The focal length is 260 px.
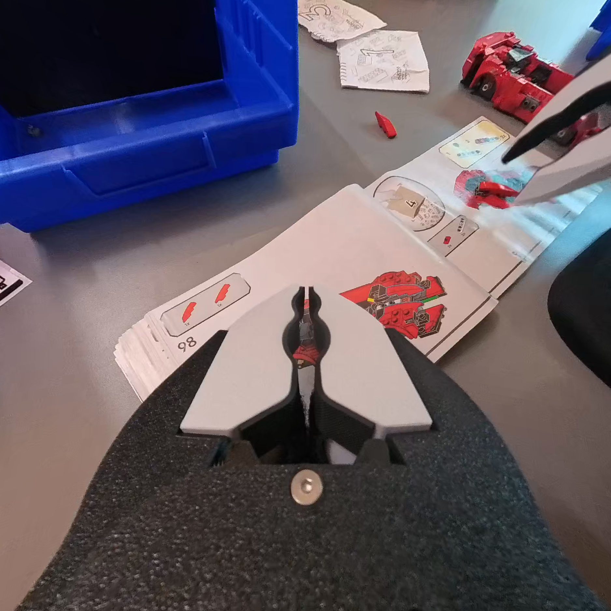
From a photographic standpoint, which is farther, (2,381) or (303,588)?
(2,381)

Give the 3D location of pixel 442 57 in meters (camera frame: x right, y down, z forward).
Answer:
(0.164, -0.298, 0.313)

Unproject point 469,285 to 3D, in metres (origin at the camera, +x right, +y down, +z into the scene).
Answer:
(0.102, -0.012, 0.162)

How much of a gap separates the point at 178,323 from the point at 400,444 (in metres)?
0.139

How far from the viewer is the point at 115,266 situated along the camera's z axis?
0.570ft

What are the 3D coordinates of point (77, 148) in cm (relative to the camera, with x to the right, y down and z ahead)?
(-12.5, -8.7, 14.5)

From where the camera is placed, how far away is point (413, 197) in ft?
0.686

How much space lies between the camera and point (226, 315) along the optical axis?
160mm

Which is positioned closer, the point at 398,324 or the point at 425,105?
the point at 398,324

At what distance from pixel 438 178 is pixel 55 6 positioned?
1.009 feet

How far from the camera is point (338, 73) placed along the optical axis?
0.288m

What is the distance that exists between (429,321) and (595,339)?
0.328ft

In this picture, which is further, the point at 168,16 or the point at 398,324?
the point at 168,16

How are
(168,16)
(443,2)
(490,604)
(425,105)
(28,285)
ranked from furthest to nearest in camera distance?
(443,2), (425,105), (168,16), (28,285), (490,604)

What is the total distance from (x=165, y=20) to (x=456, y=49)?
33.2cm

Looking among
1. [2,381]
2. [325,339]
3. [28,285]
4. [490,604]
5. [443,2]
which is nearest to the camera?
[490,604]

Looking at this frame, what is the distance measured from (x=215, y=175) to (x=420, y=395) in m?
0.204

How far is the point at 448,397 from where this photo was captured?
71 millimetres

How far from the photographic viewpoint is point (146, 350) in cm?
15.0

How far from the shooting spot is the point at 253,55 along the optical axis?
0.193 metres

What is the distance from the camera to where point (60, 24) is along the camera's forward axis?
0.192 meters

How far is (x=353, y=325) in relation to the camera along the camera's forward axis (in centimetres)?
9.8

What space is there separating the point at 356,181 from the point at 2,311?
0.254 m
